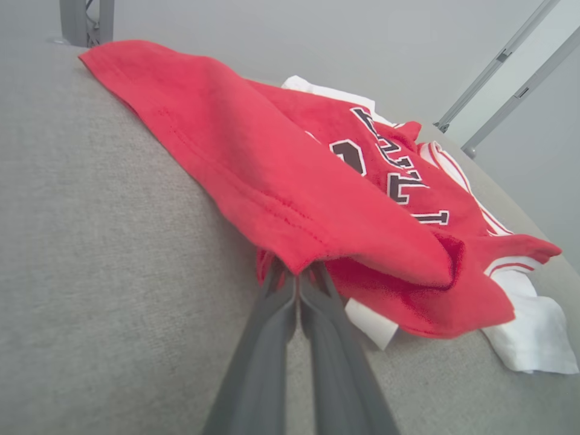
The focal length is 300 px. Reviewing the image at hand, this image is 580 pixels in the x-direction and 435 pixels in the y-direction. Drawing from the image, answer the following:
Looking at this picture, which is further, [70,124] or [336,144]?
[336,144]

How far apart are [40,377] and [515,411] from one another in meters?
0.259

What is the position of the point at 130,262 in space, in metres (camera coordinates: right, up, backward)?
(-0.070, -0.020, -0.131)

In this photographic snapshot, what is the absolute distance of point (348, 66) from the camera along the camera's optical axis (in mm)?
702

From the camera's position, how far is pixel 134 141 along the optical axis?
0.591 feet

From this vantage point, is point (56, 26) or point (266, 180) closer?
point (266, 180)

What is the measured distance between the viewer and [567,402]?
0.700 feet

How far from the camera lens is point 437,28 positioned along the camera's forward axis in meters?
0.704

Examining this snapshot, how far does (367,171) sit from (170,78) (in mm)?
155

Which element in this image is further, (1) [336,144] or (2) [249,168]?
(1) [336,144]

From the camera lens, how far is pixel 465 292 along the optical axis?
0.132 meters

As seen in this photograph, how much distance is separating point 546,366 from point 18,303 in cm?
31.8

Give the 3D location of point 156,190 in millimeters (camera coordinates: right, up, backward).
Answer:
(-71, 15, -162)

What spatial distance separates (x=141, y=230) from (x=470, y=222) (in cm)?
25.8

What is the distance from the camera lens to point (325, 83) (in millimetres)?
715

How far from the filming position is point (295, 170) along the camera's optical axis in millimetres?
149

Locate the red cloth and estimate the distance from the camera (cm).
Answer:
(303, 181), 14.4 cm

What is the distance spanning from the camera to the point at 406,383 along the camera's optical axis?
15.4 cm
